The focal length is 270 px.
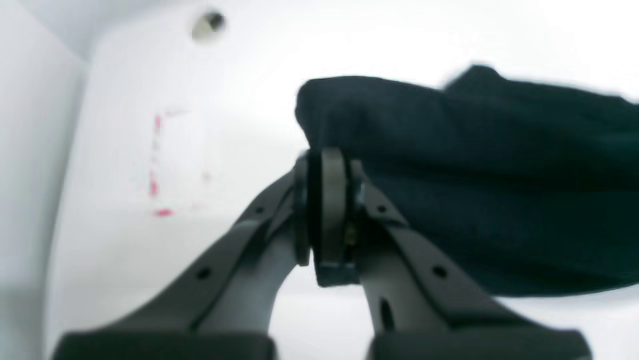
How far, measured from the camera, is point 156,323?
0.161ft

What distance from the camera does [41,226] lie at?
0.431 metres

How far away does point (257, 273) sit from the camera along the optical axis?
0.075 m

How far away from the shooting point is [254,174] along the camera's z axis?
33.5 centimetres

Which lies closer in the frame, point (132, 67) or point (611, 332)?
point (611, 332)

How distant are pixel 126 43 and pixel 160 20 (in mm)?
80

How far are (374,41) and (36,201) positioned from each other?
0.585 m

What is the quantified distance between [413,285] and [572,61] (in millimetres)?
357

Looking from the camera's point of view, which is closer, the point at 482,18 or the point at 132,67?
the point at 482,18

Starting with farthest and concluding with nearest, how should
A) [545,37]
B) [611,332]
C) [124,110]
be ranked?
1. [124,110]
2. [545,37]
3. [611,332]

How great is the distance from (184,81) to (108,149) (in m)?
0.160

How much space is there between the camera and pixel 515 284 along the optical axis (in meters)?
0.207

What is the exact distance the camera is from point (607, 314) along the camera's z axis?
20.3 centimetres

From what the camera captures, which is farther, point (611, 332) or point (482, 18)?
point (482, 18)

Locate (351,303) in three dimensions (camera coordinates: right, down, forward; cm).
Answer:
(2.5, 11.3, 25.4)

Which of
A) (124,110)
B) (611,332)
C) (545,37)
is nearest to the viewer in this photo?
(611,332)

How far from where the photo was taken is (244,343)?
3.9cm

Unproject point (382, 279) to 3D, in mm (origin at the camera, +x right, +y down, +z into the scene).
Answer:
(17, 29, 81)

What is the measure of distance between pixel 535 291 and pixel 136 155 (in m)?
0.498

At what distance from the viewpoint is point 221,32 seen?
0.453 metres

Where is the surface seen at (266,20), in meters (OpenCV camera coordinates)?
(-0.094, -0.261, 0.434)

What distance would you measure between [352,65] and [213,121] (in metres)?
0.207

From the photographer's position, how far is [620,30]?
0.278 metres
